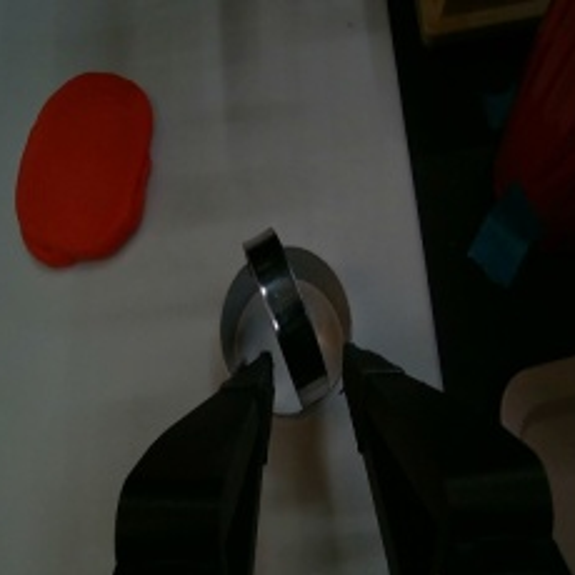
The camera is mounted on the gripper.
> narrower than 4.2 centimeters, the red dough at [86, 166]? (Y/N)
N
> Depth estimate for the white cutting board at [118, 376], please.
about 195 millimeters
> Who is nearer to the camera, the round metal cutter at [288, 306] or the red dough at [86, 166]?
the round metal cutter
